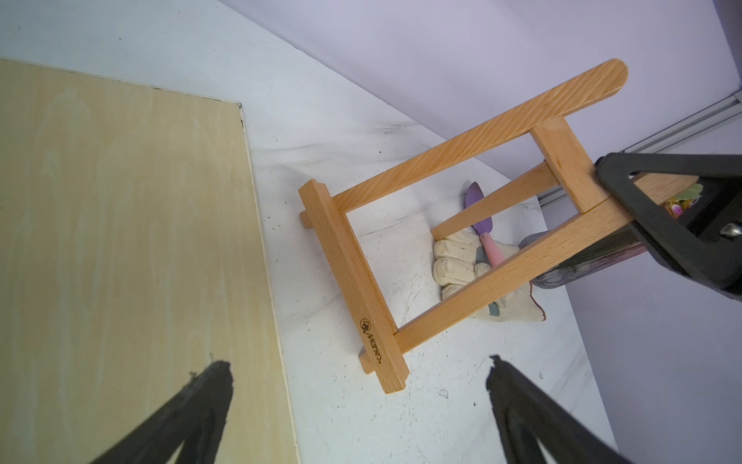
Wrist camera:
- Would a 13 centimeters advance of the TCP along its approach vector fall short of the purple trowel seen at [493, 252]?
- Yes
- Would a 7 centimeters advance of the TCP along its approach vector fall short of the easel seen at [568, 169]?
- Yes
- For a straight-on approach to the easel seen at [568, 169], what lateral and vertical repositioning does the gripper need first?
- Right by 15.2 centimeters and up by 3.7 centimeters
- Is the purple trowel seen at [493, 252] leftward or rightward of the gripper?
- Right
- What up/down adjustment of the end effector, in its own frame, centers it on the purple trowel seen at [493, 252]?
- Down by 14.3 centimeters
